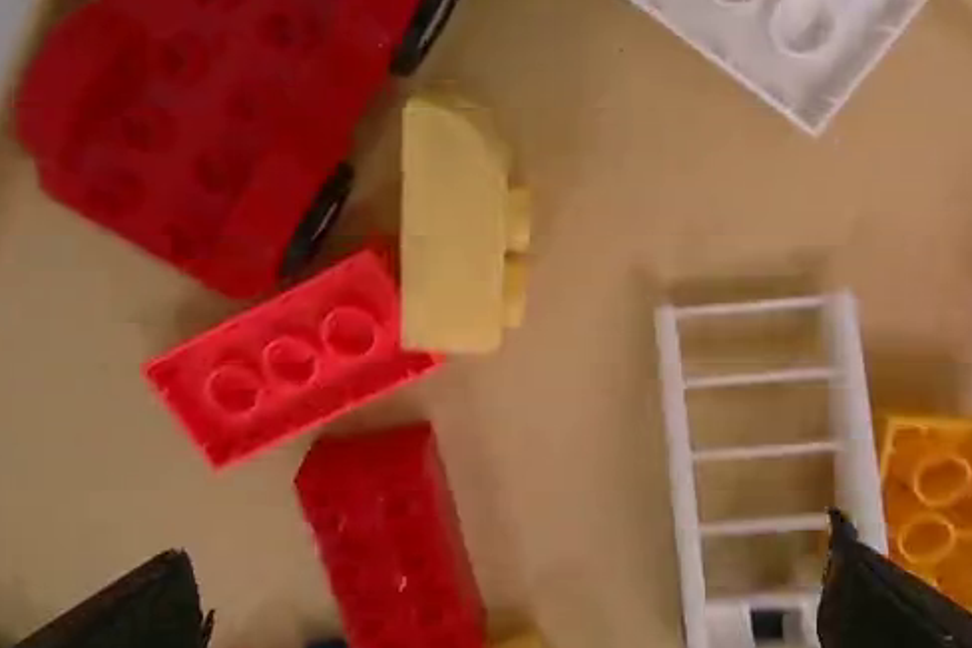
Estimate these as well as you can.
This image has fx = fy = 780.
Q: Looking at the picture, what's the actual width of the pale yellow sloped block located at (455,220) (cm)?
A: 2.6 centimetres wide.
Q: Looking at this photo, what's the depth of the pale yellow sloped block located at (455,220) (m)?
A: Maybe 0.149 metres.
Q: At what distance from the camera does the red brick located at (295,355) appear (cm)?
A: It's 17.9 centimetres away.
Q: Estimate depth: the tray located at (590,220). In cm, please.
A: I'd estimate 18.1 centimetres.
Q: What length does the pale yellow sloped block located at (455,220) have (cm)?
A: 5.0 centimetres.
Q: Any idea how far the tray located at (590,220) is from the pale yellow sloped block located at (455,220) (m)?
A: ~0.043 metres
